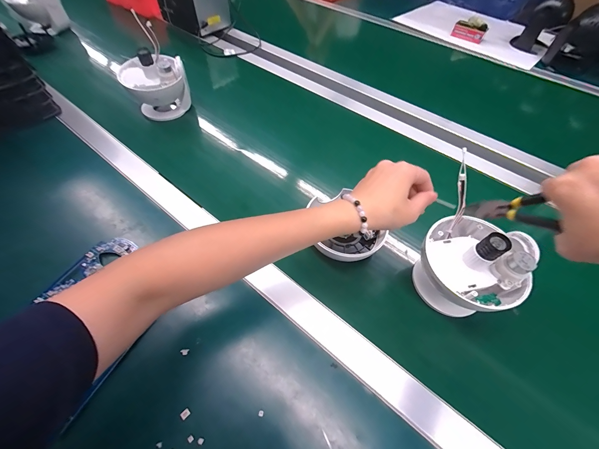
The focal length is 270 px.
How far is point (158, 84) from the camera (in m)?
0.485
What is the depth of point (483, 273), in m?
0.275
